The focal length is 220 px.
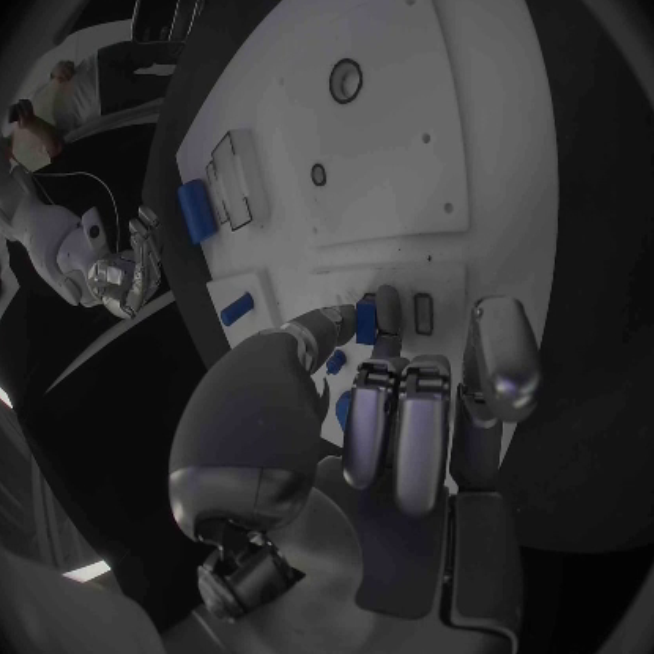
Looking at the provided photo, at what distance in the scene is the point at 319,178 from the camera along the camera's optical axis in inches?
5.08

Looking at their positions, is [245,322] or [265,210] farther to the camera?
[245,322]

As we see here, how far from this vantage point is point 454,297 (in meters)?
0.11

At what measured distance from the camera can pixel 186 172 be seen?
0.24 meters

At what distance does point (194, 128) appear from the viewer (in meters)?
0.19

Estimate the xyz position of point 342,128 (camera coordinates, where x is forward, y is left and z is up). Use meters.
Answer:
(0.106, -0.008, 0.092)

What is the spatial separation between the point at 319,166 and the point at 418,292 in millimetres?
89

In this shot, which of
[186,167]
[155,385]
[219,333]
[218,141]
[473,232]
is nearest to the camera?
[473,232]

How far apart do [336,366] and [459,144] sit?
162 millimetres

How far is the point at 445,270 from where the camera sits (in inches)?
4.21

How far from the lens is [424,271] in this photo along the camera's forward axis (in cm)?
11.5

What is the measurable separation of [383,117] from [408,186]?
3.3cm

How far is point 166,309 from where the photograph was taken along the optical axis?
4.167 ft

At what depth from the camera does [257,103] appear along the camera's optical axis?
0.446 ft

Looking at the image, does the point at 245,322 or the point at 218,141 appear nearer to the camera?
the point at 218,141

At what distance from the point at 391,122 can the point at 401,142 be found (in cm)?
1.0

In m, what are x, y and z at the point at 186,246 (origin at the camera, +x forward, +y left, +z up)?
(0.350, 0.264, 0.123)
